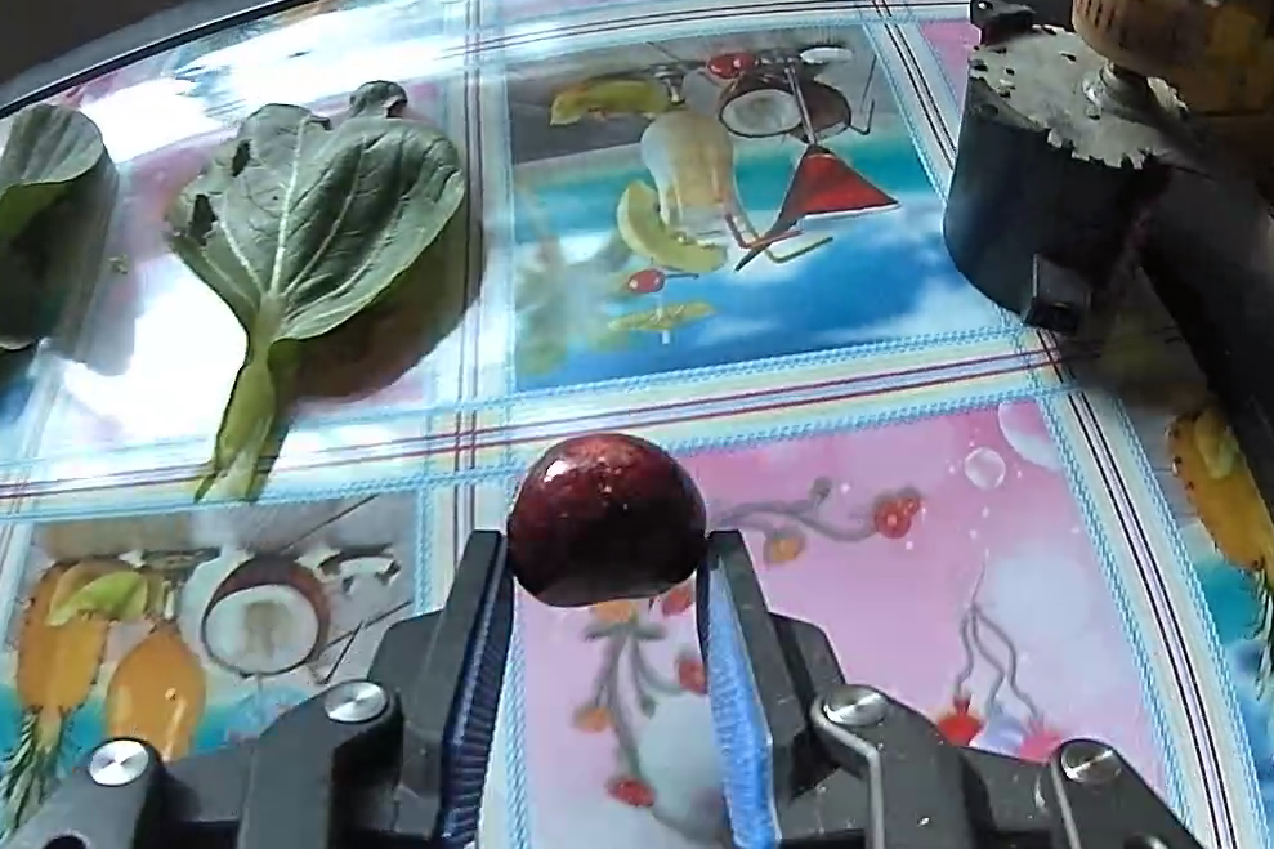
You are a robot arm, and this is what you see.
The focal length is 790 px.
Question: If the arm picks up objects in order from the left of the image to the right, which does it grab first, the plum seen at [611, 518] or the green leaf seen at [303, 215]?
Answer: The green leaf.

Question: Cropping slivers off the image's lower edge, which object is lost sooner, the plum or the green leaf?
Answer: The plum.

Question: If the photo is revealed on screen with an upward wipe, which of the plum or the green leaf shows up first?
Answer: The plum.

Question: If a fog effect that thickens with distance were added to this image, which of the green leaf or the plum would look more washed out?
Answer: The green leaf.

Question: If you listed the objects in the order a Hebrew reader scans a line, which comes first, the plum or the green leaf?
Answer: The plum.

